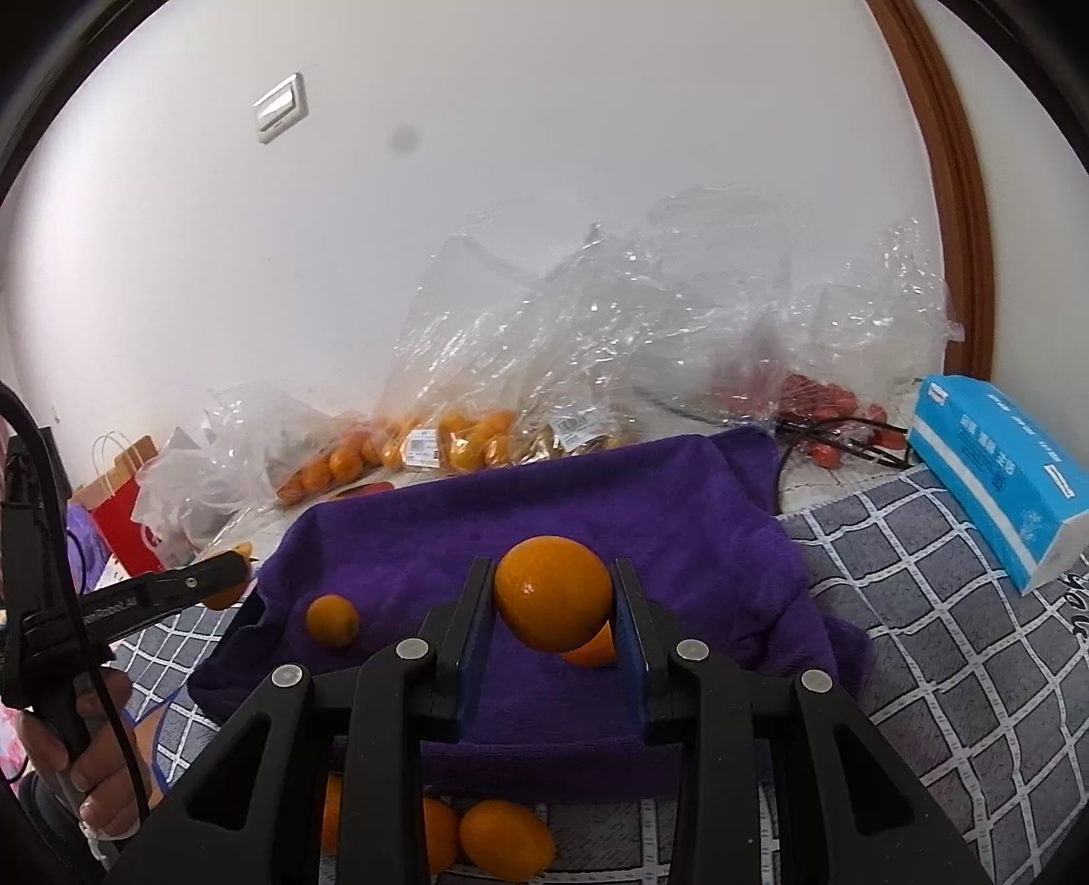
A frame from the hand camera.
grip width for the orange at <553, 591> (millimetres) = 29
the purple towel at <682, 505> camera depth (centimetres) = 25.9
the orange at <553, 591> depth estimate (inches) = 3.9
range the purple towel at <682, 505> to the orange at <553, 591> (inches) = 7.0
